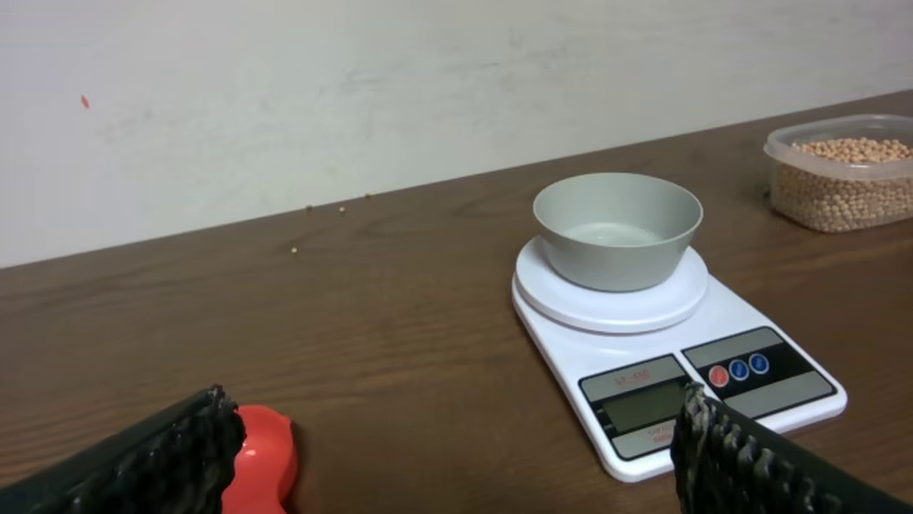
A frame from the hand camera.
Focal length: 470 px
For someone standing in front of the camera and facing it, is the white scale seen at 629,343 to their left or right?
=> left
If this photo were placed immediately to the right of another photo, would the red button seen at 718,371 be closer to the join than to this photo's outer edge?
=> no
